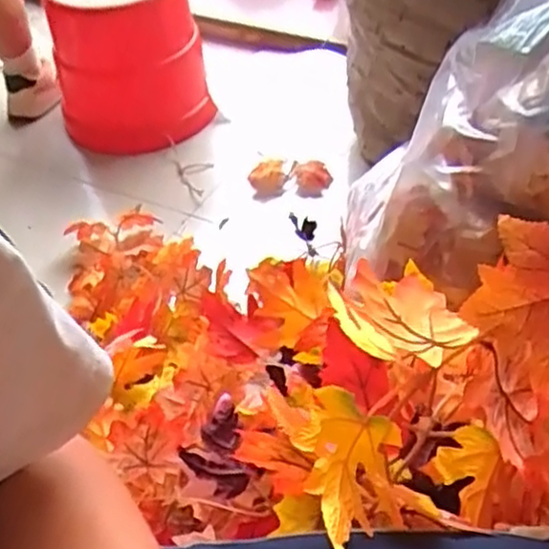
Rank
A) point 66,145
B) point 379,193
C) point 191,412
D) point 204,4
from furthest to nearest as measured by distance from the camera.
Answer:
point 204,4, point 66,145, point 379,193, point 191,412

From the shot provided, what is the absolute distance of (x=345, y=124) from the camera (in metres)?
1.591

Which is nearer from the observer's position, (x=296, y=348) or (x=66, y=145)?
(x=296, y=348)

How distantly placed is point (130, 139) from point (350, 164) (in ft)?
1.543

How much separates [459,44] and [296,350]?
1.299ft

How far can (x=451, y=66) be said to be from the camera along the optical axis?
32.13 inches

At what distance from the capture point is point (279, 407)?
0.451m

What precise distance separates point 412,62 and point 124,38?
0.602 meters

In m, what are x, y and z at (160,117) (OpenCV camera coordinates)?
(-0.237, -0.327, 1.532)

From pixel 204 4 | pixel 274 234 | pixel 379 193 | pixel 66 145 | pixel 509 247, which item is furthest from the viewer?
pixel 204 4

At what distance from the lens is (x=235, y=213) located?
56.85 inches

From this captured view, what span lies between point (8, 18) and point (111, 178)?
1.231 feet

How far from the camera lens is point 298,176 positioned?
4.859ft

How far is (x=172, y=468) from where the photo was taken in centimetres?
77.9

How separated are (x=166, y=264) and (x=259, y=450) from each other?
74.7cm

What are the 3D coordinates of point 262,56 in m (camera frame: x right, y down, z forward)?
(-0.031, -0.573, 1.932)

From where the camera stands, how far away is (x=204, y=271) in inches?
44.56

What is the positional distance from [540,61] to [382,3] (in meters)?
0.445

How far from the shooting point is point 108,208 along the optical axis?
63.39 inches

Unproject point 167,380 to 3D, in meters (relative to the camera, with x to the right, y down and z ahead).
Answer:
(-0.149, 0.148, 1.031)

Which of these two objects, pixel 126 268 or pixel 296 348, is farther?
pixel 126 268

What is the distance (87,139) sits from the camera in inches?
64.29

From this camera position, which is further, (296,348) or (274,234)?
(274,234)
